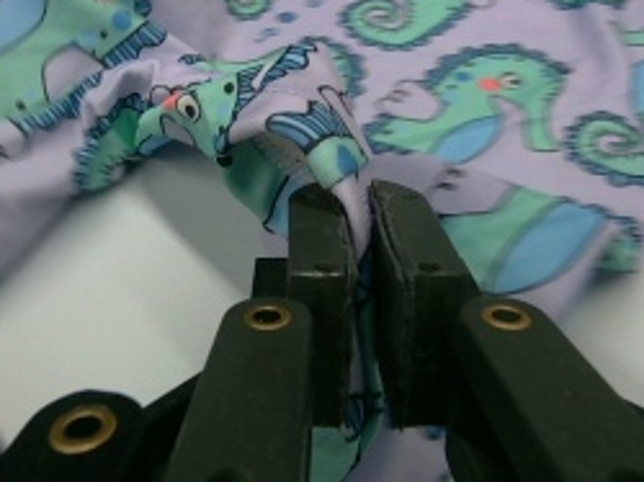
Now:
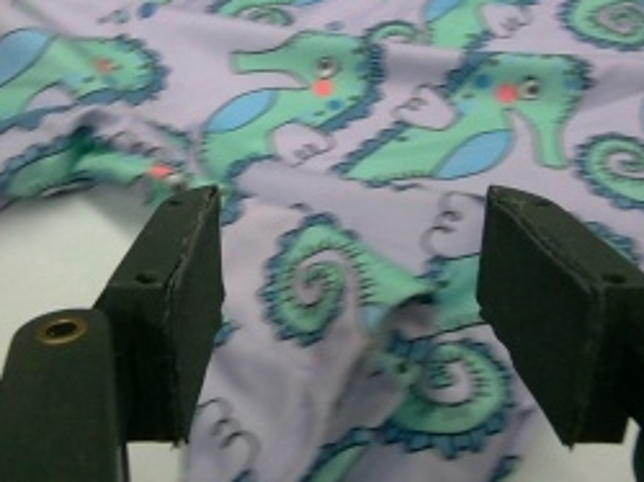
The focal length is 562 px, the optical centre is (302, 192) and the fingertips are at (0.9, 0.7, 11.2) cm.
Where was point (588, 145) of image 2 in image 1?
[577, 127]
